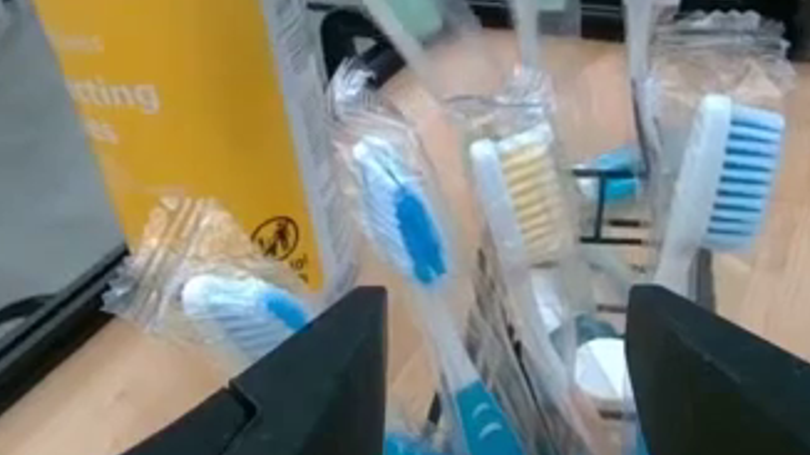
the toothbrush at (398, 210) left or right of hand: left
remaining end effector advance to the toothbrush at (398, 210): 33 millimetres
